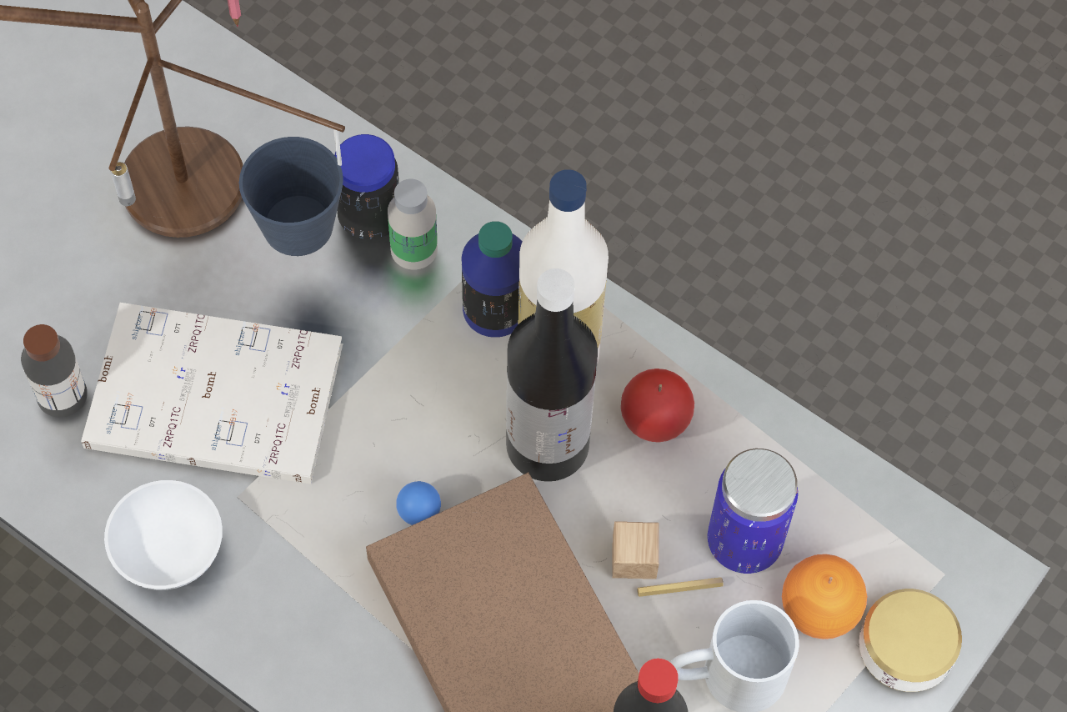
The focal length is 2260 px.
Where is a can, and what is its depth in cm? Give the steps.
Position in the image: (910, 640)
Opposite edges: (887, 685), (932, 595)
Apparent size = sqrt((932 - 887)^2 + (685 - 595)^2) = 101 px
Actual size ≈ 8.9 cm
Depth = focal length * actual size / apparent size = 2260 * 8.9 / 101 = 199.1 cm
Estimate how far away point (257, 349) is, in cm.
207.9
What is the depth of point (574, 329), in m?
1.848
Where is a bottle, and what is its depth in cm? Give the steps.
Position in the image: (550, 384)
Opposite edges: (506, 374), (595, 375)
Apparent size = sqrt((595 - 506)^2 + (375 - 374)^2) = 89 px
Actual size ≈ 7.4 cm
Depth = focal length * actual size / apparent size = 2260 * 7.4 / 89 = 187.9 cm
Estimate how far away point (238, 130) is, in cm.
220.6
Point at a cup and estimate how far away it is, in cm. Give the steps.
Position in the image: (293, 193)
Opposite edges: (268, 141), (326, 241)
Apparent size = sqrt((326 - 268)^2 + (241 - 141)^2) = 116 px
Actual size ≈ 10.3 cm
Depth = focal length * actual size / apparent size = 2260 * 10.3 / 116 = 200.7 cm
